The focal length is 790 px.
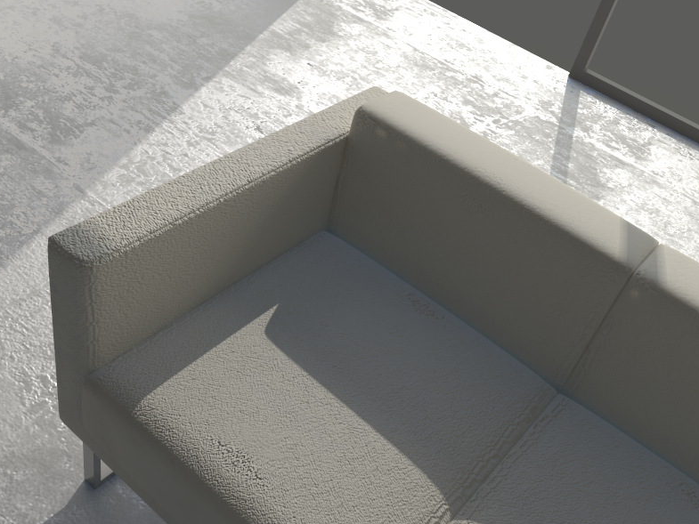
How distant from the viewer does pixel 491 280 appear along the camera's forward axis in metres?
1.41

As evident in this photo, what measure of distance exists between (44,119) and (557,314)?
167 cm

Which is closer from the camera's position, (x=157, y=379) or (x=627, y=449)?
(x=157, y=379)

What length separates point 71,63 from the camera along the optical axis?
2577 millimetres

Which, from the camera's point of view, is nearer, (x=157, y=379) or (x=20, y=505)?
(x=157, y=379)

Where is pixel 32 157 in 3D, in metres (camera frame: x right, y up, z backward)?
(-0.88, 0.29, -2.18)

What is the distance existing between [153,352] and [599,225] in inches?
30.1

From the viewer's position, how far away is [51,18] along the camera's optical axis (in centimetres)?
277

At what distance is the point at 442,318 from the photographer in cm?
148

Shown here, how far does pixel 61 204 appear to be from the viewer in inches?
81.2

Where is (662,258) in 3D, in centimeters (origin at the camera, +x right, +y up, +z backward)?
(51, 1, -129)

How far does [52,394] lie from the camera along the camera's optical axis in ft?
5.33

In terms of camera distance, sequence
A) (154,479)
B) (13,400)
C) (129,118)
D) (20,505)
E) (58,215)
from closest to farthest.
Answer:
(154,479) < (20,505) < (13,400) < (58,215) < (129,118)

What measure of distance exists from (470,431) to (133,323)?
577 millimetres

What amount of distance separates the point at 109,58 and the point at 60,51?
0.52ft

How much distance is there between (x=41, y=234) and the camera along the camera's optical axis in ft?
6.45

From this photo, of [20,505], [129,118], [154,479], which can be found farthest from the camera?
[129,118]

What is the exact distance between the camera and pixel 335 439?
1.22 m

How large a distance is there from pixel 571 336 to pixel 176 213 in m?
0.69

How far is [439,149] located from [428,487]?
57cm

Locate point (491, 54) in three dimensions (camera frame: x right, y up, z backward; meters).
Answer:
(0.58, 0.85, -3.27)

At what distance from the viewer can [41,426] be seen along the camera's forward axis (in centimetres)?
156

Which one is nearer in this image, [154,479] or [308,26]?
[154,479]
